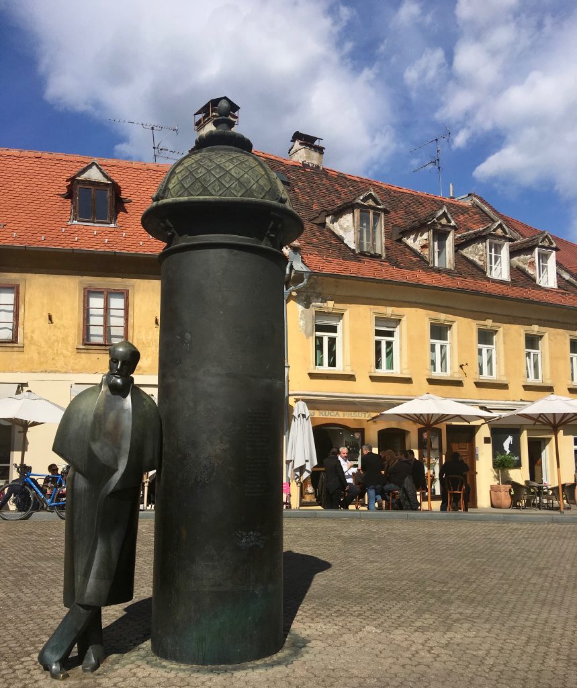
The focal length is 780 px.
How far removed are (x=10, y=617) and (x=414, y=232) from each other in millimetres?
21972

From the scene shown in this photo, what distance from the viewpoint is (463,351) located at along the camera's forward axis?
2495 centimetres

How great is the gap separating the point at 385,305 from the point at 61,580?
16.7m

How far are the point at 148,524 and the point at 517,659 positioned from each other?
9.36 m

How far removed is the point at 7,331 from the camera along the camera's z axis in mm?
20516

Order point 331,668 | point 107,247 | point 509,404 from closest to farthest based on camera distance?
point 331,668, point 107,247, point 509,404

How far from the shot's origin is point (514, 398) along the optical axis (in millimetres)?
26062

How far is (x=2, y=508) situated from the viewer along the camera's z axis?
15242 mm

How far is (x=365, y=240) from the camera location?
2483 centimetres

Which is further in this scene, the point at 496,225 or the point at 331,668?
the point at 496,225

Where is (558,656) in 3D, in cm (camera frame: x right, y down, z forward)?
(189, 218, 543)

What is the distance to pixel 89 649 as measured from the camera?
198 inches

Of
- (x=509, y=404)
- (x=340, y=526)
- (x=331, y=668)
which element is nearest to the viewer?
(x=331, y=668)

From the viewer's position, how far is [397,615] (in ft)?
21.6

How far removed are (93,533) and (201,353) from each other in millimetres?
1405

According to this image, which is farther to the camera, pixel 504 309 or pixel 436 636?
pixel 504 309

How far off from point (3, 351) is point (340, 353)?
369 inches

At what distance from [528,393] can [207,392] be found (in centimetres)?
2288

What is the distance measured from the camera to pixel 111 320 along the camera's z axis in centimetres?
2106

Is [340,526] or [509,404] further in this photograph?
[509,404]

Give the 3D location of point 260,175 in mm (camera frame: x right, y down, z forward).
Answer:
(-206, -1259, 5812)

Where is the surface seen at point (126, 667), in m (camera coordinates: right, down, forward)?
(-1.05, 2.09, 5.02)

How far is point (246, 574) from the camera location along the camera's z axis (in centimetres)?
528
